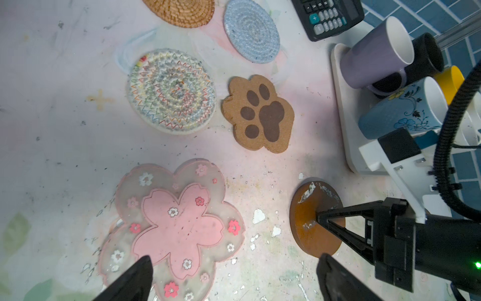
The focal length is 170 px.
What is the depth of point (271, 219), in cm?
24.3
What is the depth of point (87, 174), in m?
0.167
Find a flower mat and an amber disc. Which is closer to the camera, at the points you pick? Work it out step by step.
Flower mat: at (179, 223), depth ~ 19.3 cm
Amber disc: at (305, 203), depth ~ 25.8 cm
Compare the depths: 19.3 < 25.8
Closer to the camera: flower mat
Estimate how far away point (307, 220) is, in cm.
25.4
